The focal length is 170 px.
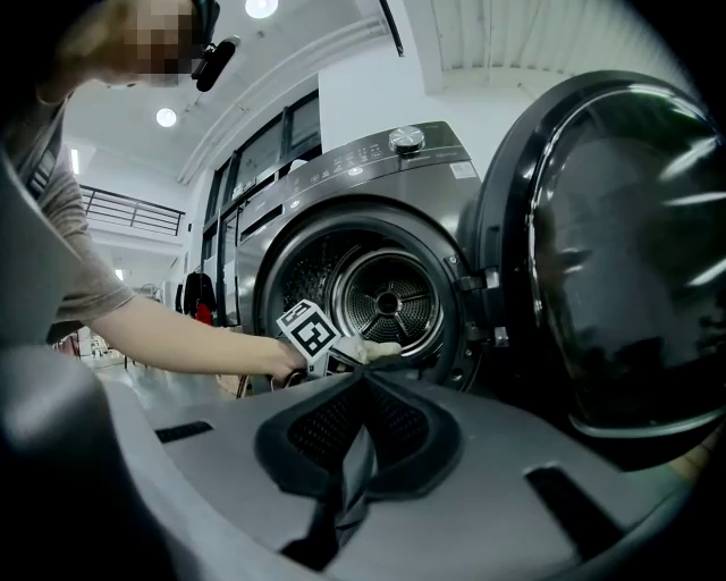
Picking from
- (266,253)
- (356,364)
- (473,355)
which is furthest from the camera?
(266,253)

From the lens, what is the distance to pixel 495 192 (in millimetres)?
151

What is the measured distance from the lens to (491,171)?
0.502 feet

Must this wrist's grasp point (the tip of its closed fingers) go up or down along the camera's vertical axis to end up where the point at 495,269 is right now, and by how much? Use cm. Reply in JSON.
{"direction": "up", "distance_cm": 7.5}

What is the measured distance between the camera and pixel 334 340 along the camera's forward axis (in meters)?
0.259

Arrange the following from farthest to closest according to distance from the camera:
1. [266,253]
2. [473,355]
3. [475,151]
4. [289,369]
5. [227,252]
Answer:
[227,252]
[475,151]
[266,253]
[289,369]
[473,355]

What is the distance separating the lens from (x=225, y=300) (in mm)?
2472

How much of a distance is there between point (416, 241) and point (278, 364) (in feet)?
0.983

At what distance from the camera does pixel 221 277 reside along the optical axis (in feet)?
8.276

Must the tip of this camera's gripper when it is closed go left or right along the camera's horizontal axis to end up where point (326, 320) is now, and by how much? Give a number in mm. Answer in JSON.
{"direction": "left", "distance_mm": 51}

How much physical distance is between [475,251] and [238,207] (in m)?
3.454

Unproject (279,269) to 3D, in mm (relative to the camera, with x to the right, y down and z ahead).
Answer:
(-190, -43, 365)

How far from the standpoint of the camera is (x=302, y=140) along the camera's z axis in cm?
216.1

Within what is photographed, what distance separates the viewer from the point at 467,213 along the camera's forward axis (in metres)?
0.227

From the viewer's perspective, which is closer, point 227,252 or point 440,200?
point 440,200

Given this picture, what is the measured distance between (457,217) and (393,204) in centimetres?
10.8

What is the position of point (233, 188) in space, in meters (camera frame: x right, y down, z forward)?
(-2.773, -2.118, 2.816)

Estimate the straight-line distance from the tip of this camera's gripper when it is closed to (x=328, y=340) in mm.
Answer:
158

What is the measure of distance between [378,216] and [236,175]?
4472 mm

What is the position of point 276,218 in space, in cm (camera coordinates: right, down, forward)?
(-20.0, -16.0, 35.1)

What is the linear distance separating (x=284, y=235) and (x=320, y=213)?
9.9 centimetres

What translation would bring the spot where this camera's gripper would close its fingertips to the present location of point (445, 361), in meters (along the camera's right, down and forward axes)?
(0.138, 0.064, 0.139)

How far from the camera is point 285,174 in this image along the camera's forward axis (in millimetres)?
2097

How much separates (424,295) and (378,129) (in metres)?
1.569

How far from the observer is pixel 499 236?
15.3 cm

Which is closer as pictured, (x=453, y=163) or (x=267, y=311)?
(x=453, y=163)

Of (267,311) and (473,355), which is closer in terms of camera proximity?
(473,355)
